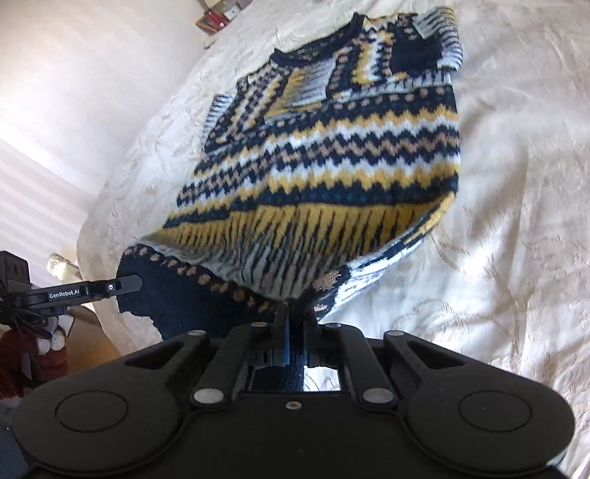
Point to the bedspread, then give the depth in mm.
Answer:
(523, 224), 135 mm

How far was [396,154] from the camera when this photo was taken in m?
0.223

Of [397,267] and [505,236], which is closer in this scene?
[505,236]

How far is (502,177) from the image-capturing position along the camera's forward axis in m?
0.158

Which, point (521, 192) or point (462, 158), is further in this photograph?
point (462, 158)

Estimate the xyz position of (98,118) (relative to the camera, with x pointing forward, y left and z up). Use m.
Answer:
(1.189, 1.070, 0.669)

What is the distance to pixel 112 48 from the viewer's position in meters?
1.120

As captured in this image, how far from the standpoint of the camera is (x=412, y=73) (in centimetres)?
24.9

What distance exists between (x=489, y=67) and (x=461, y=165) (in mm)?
139

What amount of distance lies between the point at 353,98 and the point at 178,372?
12.30 inches

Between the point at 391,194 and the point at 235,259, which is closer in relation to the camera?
the point at 391,194

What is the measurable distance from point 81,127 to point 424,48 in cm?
159.9

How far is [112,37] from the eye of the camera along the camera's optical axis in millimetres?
1091

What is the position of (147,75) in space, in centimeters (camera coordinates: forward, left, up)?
(136.1, 88.9, 100.2)

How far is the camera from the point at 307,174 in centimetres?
26.7

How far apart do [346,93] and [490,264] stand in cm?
24.6

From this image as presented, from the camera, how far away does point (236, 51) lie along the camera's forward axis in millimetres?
661

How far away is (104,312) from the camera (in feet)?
1.562
